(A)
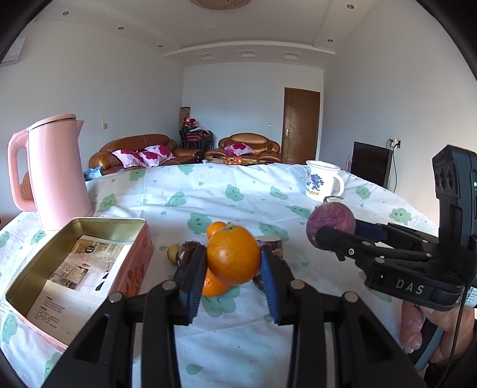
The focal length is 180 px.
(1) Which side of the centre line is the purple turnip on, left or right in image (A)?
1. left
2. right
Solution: 2
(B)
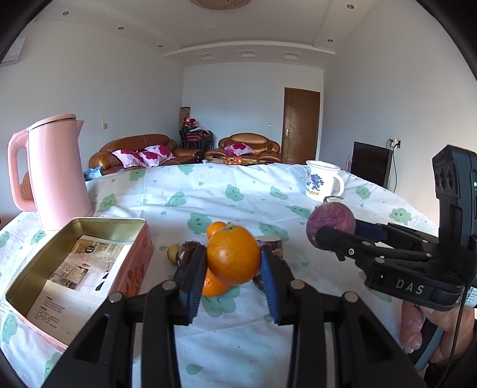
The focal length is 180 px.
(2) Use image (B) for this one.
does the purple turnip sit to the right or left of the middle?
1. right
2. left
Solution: 1
